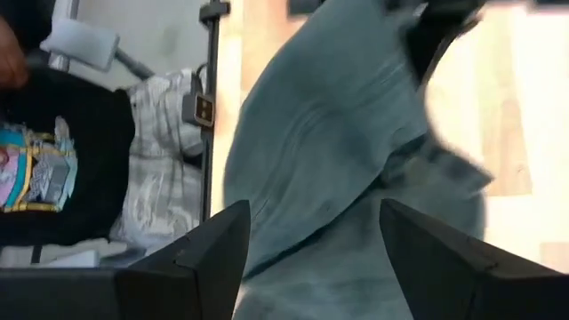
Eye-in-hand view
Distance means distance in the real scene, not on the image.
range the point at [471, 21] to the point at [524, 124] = 22.6 centimetres.
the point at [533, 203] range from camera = 32.1 centimetres.
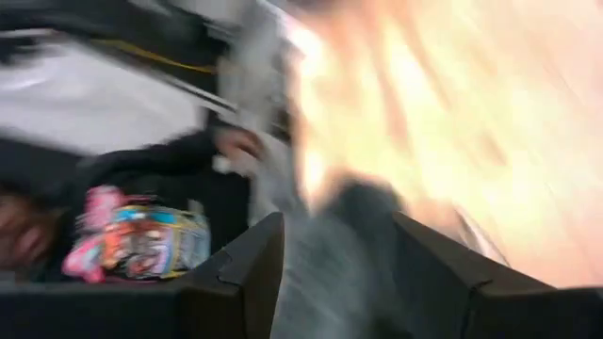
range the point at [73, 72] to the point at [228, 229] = 212.0 centimetres.
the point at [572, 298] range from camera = 3.9 centimetres.
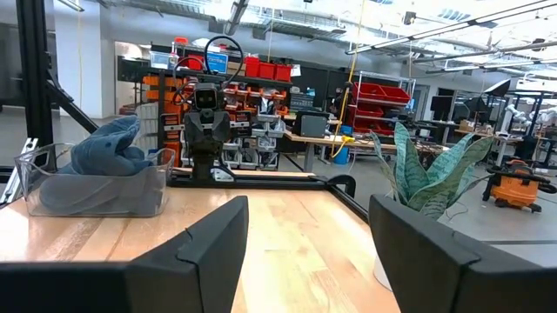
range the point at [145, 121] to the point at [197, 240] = 291.5 centimetres.
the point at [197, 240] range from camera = 6.8 centimetres.
